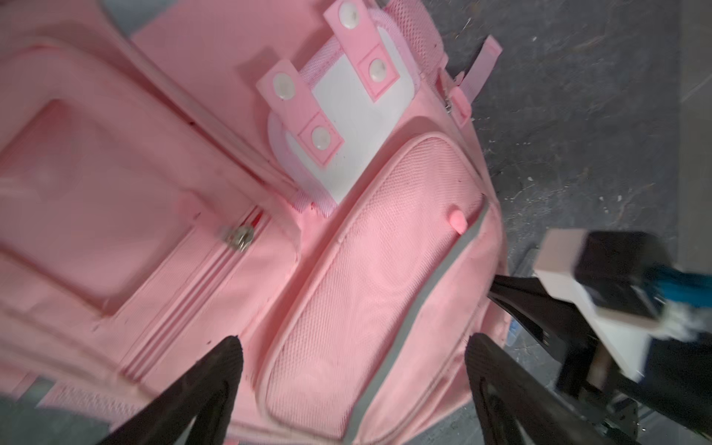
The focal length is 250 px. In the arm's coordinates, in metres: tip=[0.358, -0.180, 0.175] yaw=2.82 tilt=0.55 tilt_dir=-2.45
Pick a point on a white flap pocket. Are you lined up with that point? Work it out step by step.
White flap pocket: at (347, 127)
Where the gripper would land: (319, 295)
Offset right in the picture ≈ 0.017 m
Offset up in the picture ≈ 0.102 m
Picture right, in the arm's axes = (cos(yaw), sin(yaw)) = (cos(2.82), sin(2.82)) = (-0.949, 0.316)
Picture up, in the arm's axes = (-sin(yaw), cos(yaw)) = (-0.316, -0.949)
Move = offset right * picture right + offset up * picture up = 0.017 * (-0.949, 0.316) + 0.102 * (-0.316, -0.949) = (-0.048, -0.091) m
Target = tip + move = (0.358, -0.180) + (-0.048, -0.091) = (0.310, -0.271) m
Length of the move = sqrt((-0.048)^2 + (-0.091)^2) = 0.103 m
Lined up (within 0.02 m)? 0.103 >= 0.02, so no
